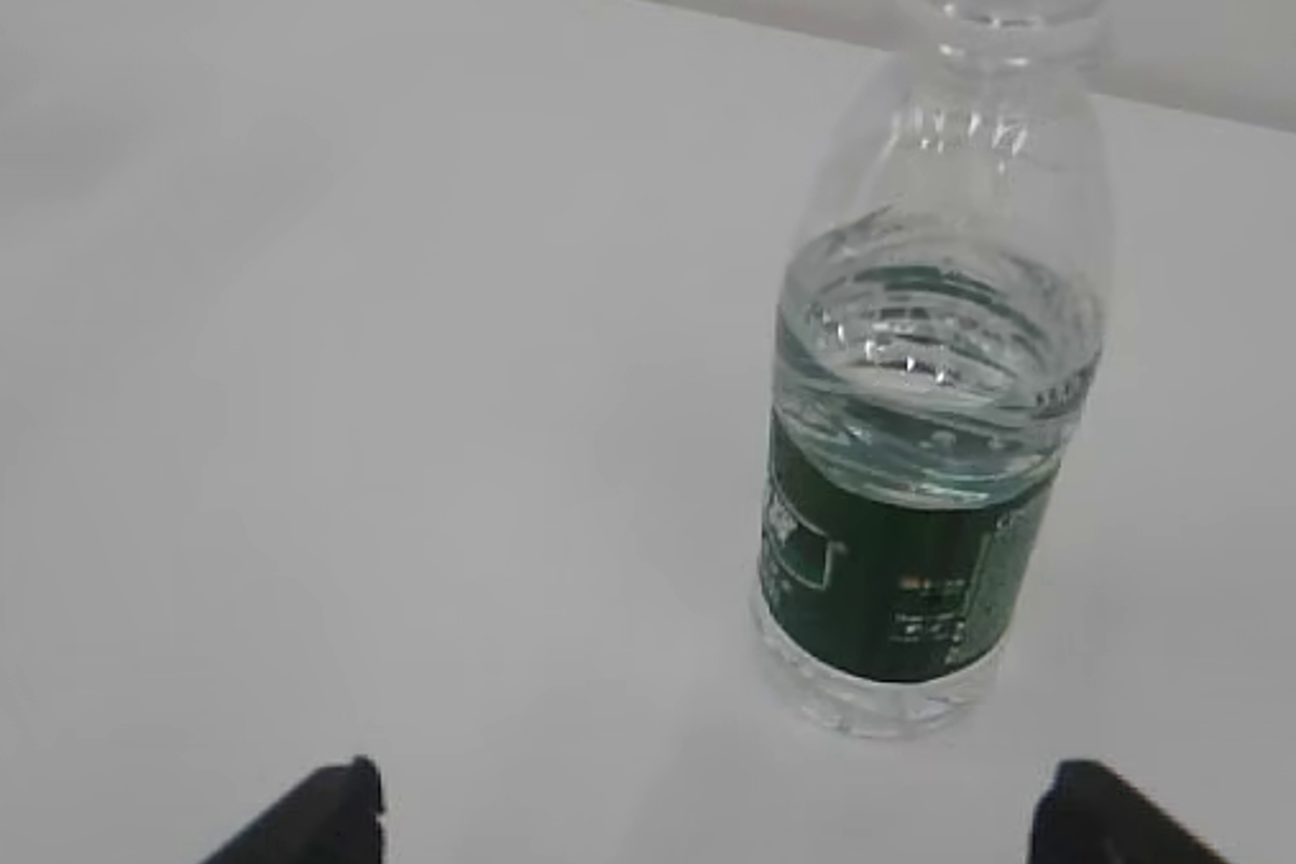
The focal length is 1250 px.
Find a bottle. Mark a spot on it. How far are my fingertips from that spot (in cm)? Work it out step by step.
Where the fingertips would meet: pixel (701, 807), depth: about 12.1 cm
Bottle: pixel (926, 463), depth: about 22.3 cm
Ahead = object depth - fingertip depth = 22.3 - 12.1 = 10.2 cm
Right of the fingertips: about 3.9 cm
Down from the fingertips: about -4.0 cm
Total distance = sqrt(ahead^2 + right^2 + down^2) = sqrt(10.2^2 + 3.9^2 + (-4.0)^2) = 11.6 cm
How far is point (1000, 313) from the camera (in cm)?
21.4
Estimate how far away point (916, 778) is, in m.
0.280
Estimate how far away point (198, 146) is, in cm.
44.2
